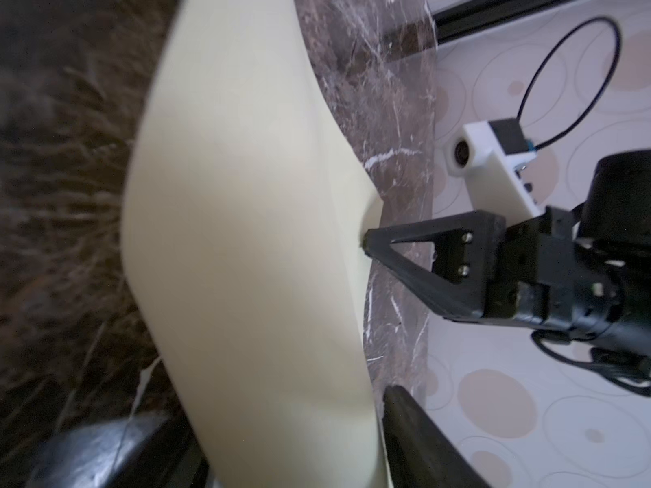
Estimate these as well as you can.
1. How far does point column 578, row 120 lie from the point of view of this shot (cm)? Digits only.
37.8
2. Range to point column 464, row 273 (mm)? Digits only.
185
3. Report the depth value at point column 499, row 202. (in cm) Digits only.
21.3
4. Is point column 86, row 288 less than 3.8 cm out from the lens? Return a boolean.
False
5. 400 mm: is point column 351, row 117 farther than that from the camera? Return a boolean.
False
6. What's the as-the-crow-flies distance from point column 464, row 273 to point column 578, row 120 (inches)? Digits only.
13.5
